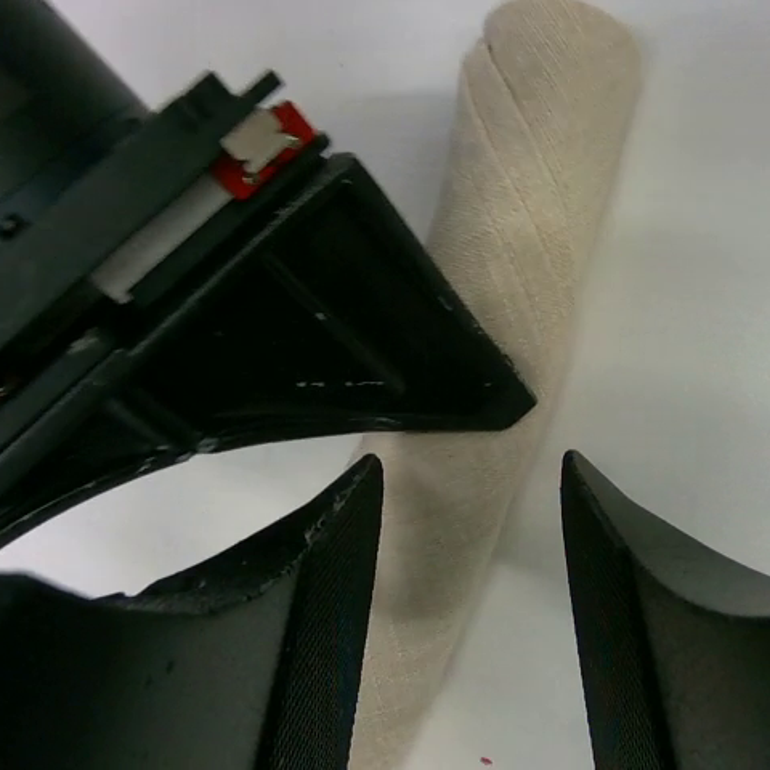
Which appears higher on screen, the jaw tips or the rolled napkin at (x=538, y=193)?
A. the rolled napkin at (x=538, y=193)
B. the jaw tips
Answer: A
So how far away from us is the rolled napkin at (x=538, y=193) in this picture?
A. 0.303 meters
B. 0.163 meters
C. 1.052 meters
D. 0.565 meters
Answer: B
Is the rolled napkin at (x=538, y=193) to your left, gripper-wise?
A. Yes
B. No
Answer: B
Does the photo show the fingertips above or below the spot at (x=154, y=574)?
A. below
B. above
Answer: B
